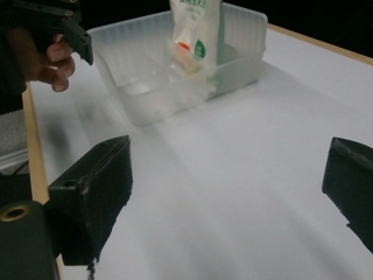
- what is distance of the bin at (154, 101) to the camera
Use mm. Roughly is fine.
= 310
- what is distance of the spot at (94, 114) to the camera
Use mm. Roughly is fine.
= 365
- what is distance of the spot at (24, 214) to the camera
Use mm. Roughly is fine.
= 62
